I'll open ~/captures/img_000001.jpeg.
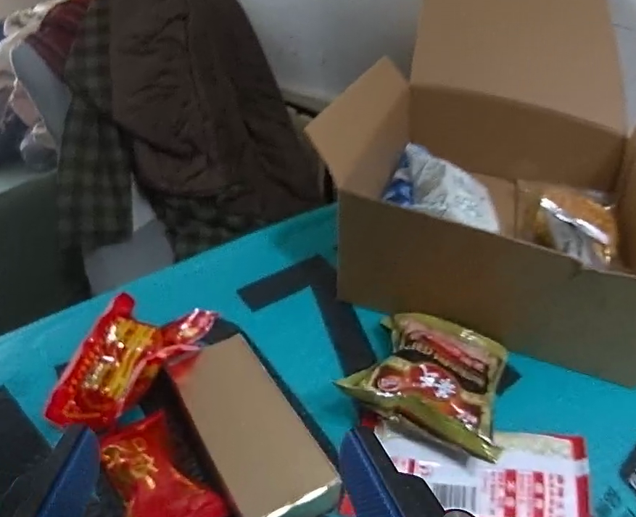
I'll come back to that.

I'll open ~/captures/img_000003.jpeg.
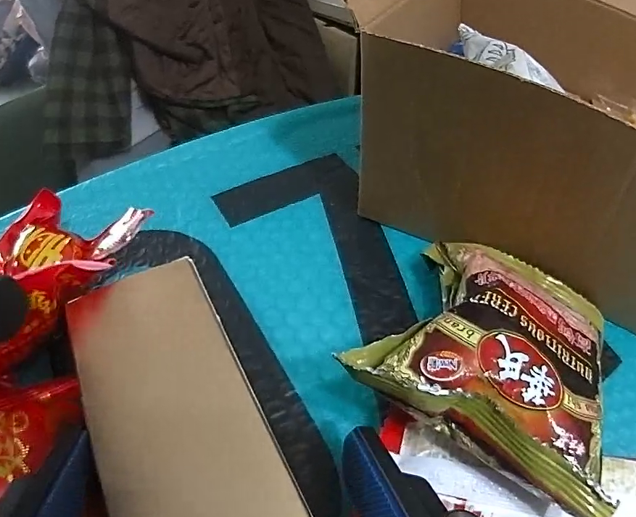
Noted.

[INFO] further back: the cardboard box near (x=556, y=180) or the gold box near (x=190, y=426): the cardboard box
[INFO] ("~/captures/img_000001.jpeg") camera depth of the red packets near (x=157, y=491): 17.3 cm
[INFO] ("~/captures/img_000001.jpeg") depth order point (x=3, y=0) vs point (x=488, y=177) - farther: point (x=3, y=0)
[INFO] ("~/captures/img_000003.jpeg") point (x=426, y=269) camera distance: 18.4 cm
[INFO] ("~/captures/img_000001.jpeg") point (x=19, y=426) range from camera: 21.1 cm
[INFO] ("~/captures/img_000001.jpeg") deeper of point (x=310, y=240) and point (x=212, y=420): point (x=310, y=240)
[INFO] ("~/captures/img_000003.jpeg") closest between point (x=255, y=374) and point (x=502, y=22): point (x=255, y=374)
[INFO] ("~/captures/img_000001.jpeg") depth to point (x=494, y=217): 32.6 cm
